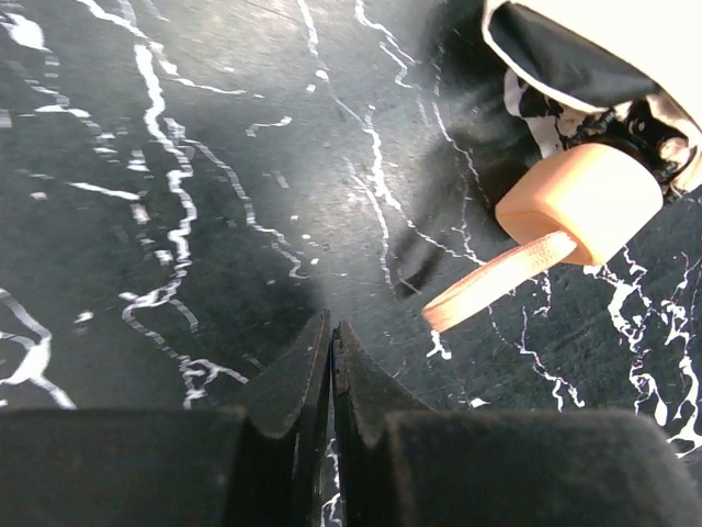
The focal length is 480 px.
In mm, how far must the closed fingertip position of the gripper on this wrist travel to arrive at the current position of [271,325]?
26

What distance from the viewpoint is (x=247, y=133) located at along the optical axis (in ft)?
0.471

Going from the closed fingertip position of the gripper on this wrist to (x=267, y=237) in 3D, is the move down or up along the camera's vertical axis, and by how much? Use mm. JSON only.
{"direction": "up", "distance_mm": 28}

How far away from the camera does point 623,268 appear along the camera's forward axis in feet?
0.640

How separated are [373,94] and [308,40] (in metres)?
0.025

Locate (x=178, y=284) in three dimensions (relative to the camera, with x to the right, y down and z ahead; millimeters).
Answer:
(-56, 7, 152)

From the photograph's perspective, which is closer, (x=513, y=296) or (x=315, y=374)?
(x=315, y=374)

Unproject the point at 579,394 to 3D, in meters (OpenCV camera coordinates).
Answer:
(0.101, 0.058, 0.210)

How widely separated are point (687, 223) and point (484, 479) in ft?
0.693

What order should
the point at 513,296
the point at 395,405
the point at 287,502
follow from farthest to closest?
the point at 513,296 > the point at 395,405 > the point at 287,502

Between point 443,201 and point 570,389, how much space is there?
0.108 metres

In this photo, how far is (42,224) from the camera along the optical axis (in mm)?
137

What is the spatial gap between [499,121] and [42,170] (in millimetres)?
144

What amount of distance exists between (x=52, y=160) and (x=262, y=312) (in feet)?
0.256

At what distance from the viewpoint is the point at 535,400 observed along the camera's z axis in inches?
8.06

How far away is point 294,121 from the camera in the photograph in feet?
0.479

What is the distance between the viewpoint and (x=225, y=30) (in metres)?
0.134

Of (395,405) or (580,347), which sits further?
(580,347)

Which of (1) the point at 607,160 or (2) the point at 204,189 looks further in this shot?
(2) the point at 204,189

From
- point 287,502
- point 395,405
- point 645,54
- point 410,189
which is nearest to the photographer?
point 287,502

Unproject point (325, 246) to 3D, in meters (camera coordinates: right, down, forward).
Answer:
(-0.009, -0.006, 0.160)

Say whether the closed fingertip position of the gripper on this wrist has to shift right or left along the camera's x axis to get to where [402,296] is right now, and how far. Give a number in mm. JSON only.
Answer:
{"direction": "right", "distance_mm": 26}

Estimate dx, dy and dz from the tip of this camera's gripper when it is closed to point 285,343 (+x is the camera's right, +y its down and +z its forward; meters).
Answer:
(-0.016, 0.009, 0.019)

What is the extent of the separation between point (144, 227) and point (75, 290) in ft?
0.097

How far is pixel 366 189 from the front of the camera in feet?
0.519

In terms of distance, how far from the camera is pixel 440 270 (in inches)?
6.86

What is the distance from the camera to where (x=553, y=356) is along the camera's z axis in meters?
0.200
